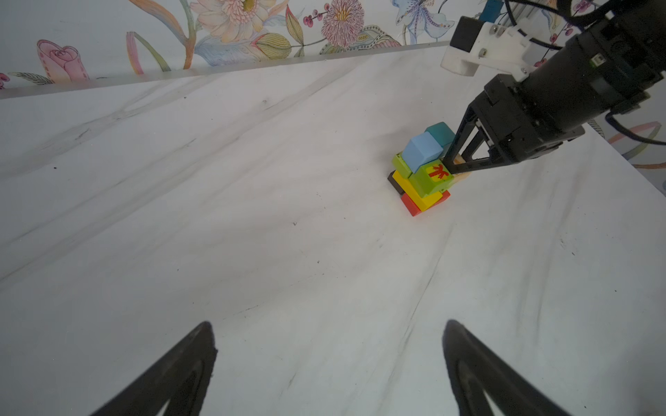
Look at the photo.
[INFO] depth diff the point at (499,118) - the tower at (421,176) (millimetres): -78
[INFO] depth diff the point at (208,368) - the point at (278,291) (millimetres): -159
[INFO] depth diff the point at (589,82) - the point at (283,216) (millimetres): -124
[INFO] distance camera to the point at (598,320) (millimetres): 285
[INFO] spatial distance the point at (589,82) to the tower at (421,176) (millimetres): 144
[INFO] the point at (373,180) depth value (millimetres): 333
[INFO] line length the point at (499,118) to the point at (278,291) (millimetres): 259
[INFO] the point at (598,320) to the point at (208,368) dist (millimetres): 428
